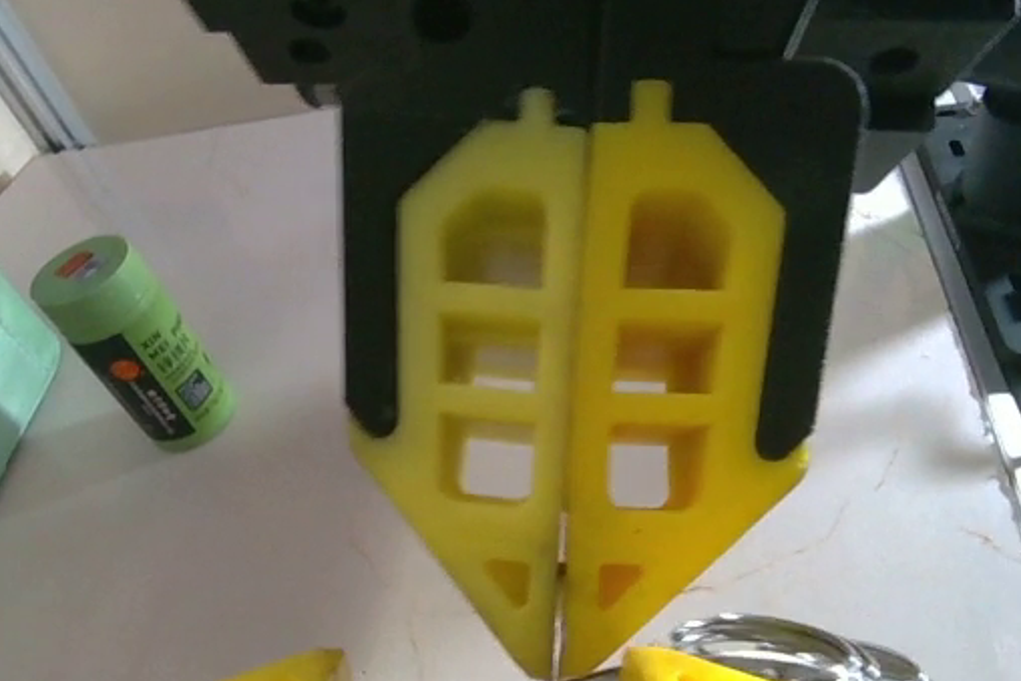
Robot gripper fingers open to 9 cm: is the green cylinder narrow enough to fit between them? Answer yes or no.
yes
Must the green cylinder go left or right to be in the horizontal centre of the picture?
right
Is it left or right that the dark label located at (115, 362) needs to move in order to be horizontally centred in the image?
right
